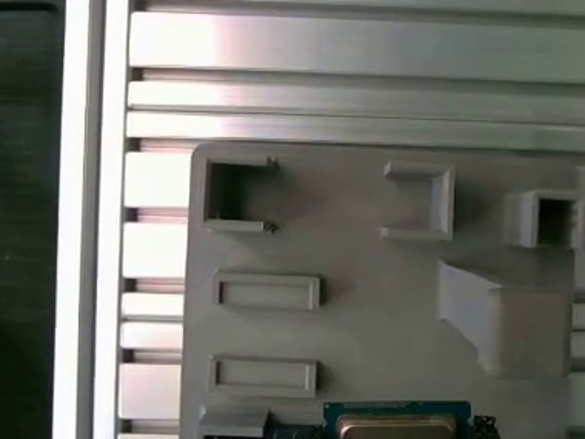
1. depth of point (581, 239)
0.292m
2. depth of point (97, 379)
0.358m
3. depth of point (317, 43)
0.347m
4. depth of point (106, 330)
0.357m
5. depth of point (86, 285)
0.360m
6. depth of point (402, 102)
0.343m
